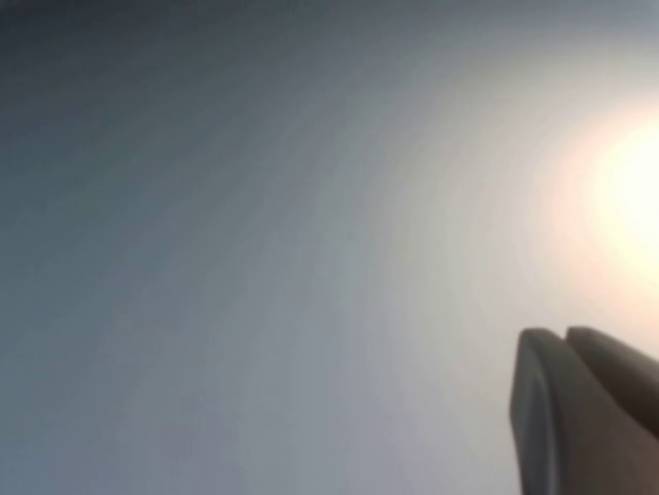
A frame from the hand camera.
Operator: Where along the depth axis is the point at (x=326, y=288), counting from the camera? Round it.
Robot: about 24 inches
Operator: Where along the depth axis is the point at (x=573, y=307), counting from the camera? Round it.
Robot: about 25 inches
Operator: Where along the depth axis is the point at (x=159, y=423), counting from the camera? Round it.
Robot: about 22 inches
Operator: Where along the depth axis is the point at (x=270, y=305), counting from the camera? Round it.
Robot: about 24 inches
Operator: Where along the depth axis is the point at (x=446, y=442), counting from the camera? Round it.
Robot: about 23 inches
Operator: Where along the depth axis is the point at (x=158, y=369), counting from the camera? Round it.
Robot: about 23 inches
